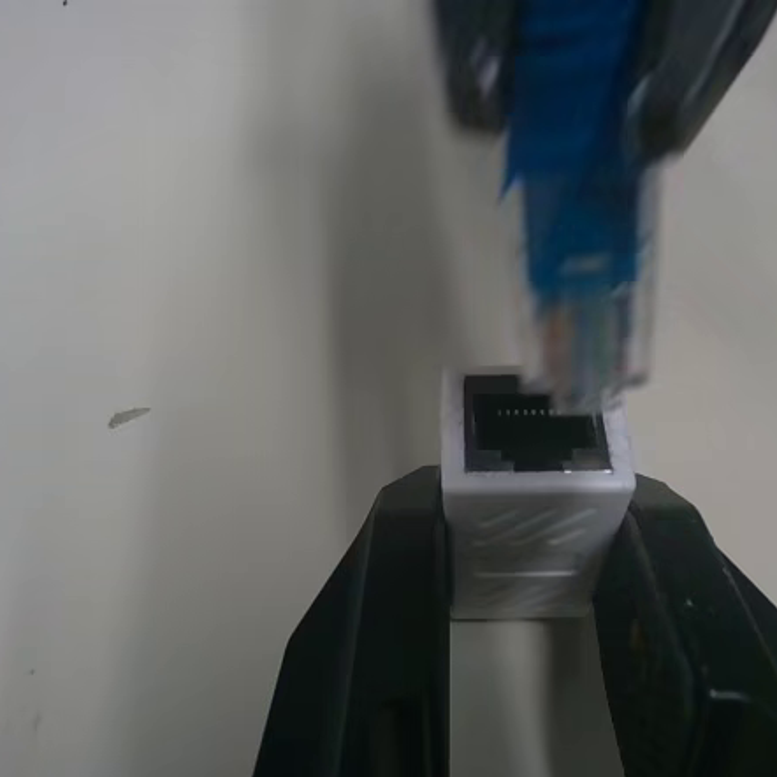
The white coupler is roughly 2.0 cm across.
